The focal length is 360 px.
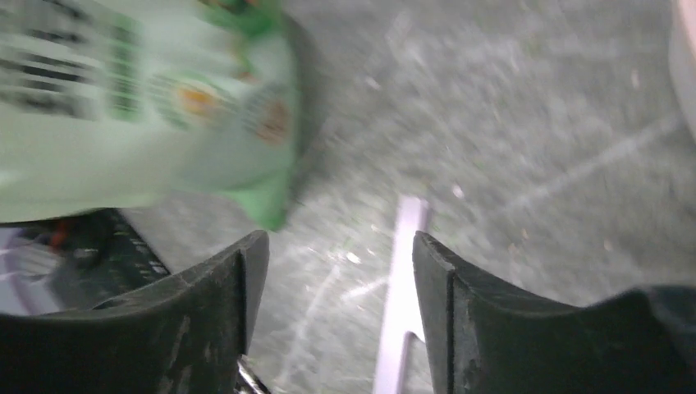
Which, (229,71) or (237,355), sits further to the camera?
(229,71)

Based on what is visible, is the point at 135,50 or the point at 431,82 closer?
the point at 135,50

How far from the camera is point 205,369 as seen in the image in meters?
0.088

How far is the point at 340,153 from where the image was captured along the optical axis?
293mm

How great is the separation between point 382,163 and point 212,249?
0.588ft

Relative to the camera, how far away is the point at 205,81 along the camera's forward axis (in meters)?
0.191

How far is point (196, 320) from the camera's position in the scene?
3.26 inches

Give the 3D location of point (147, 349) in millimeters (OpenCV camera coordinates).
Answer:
(-37, 28, 64)

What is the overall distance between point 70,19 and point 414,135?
20.9cm

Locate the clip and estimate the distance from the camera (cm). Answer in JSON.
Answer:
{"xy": [398, 304], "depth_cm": 26.3}

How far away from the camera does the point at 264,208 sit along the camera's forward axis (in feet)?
0.920

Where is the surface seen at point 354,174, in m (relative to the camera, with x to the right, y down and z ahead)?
(0.000, -0.017, 0.286)

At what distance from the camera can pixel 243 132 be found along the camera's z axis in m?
0.219

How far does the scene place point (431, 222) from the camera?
261mm

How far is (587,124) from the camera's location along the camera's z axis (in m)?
0.231

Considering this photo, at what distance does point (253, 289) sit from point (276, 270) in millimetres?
181

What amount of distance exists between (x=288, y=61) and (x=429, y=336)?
0.690 ft

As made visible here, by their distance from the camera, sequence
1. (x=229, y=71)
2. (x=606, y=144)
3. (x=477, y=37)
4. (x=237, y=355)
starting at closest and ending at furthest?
(x=237, y=355), (x=229, y=71), (x=606, y=144), (x=477, y=37)
